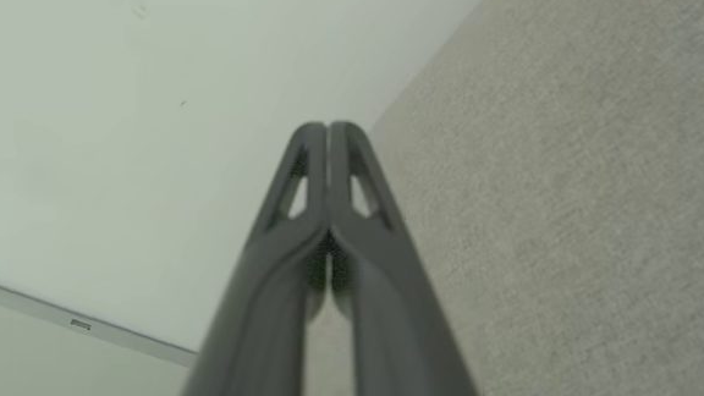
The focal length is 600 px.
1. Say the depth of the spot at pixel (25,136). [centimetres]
80.8
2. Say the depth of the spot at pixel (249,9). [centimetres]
63.9
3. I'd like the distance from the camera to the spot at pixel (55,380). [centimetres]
109.3
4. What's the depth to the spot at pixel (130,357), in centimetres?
119.9
